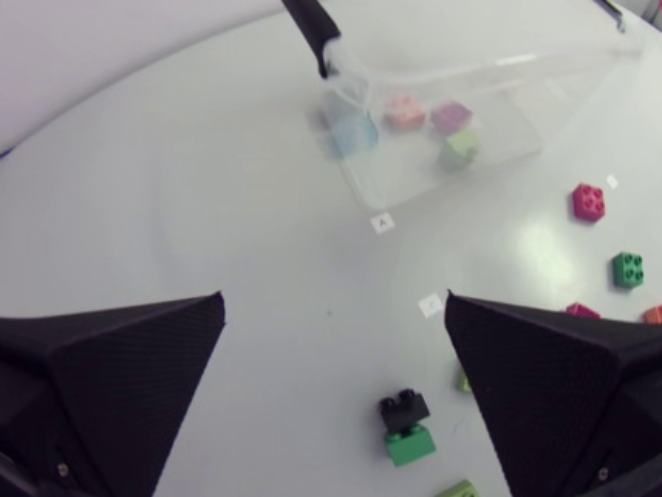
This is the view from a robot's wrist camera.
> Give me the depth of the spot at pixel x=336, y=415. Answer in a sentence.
I'd estimate 25.7 centimeters.
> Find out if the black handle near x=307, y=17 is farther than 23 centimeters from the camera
no
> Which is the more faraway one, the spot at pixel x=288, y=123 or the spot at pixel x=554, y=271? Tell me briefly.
The spot at pixel x=288, y=123.
